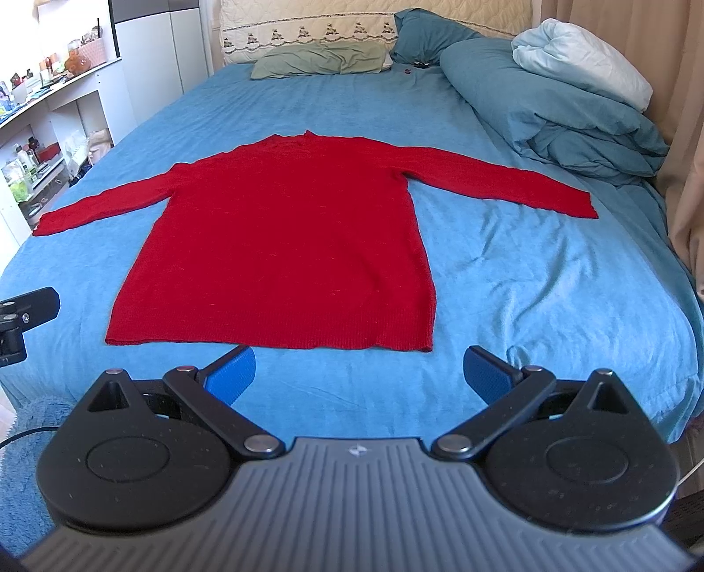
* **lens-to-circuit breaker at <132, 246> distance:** Not in frame.
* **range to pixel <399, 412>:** 29.4 cm.
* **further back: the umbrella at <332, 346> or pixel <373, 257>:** Can't see any umbrella.
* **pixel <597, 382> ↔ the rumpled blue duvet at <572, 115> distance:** 77.4 cm.
